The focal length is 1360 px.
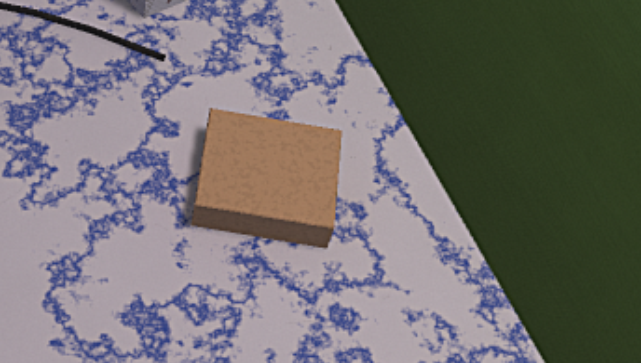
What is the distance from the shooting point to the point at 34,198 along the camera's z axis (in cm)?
75.5

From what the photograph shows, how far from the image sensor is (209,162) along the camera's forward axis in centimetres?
76.5

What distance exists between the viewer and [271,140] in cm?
78.2

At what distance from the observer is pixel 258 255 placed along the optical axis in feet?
2.497

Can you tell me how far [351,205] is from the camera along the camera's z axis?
0.793 metres
